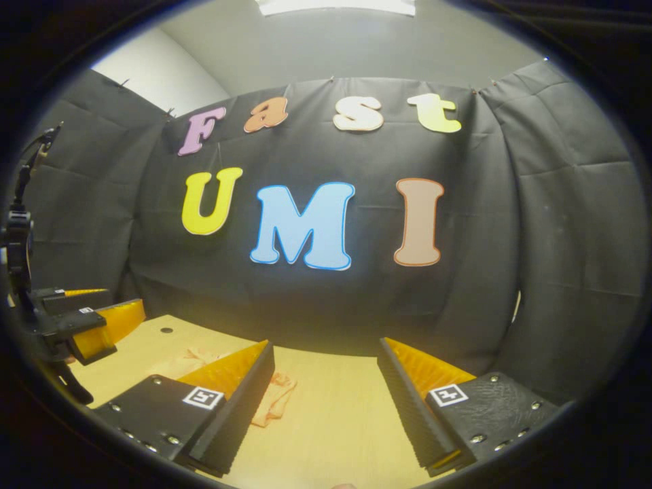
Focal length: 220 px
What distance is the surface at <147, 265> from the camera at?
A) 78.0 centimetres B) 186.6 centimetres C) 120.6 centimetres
A
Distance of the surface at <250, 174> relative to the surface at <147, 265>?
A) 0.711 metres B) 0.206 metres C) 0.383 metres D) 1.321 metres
A
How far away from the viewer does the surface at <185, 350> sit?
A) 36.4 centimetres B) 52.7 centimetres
B
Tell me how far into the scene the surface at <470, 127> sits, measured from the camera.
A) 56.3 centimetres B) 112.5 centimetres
A
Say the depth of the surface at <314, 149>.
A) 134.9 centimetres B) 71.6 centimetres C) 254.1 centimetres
B
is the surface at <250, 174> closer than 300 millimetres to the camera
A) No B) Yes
A
